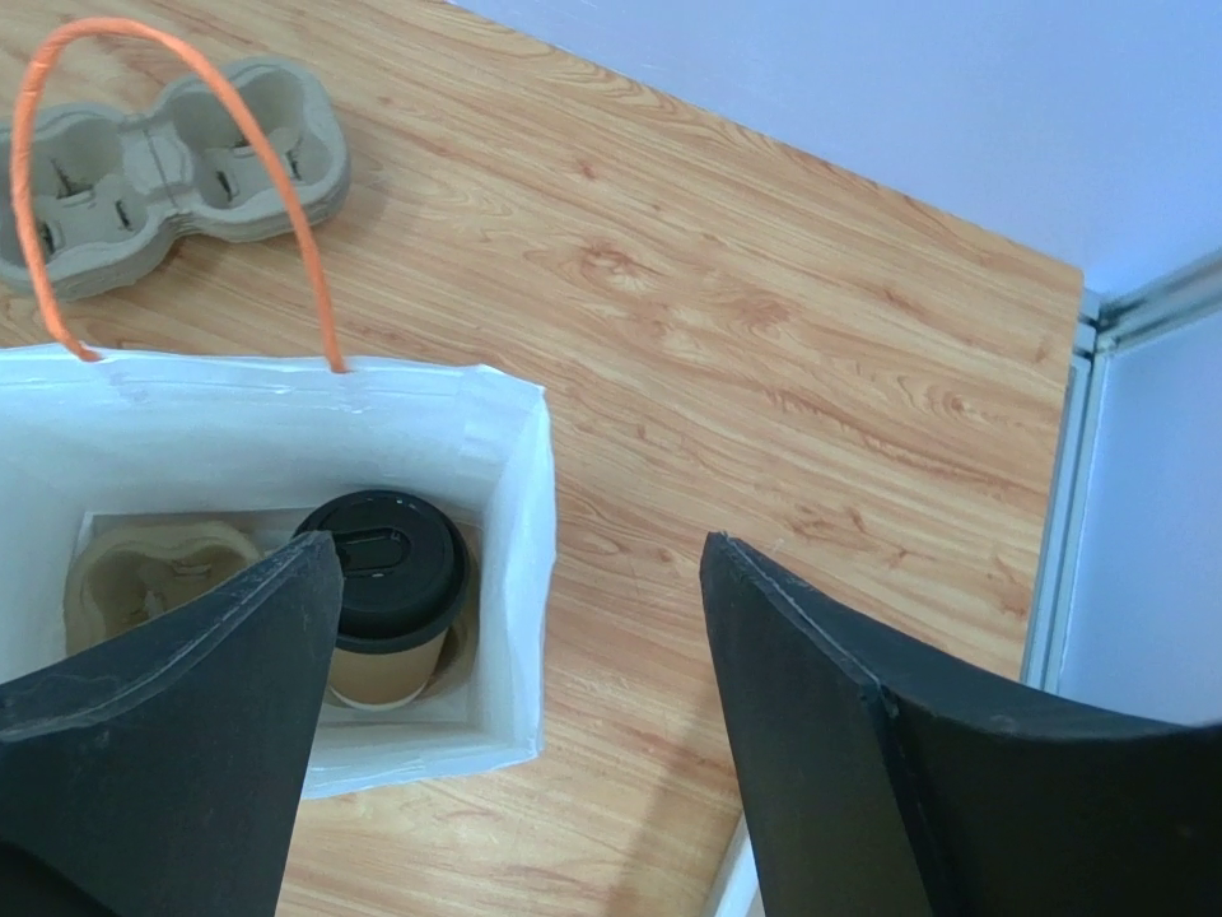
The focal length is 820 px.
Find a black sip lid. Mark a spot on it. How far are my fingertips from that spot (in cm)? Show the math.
Where the fingertips would meet: at (520, 550), depth ~ 14.9 cm
Black sip lid: at (401, 545), depth ~ 39.0 cm
Ahead = object depth - fingertip depth = 39.0 - 14.9 = 24.1 cm
Right of the fingertips ~ -5.8 cm
Down from the fingertips ~ 2.6 cm
Straight-line distance = sqrt(ahead**2 + right**2 + down**2) = sqrt(24.1**2 + (-5.8)**2 + 2.6**2) = 24.9 cm
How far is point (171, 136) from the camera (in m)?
0.479
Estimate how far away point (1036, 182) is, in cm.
57.8
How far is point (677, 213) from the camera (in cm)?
59.5
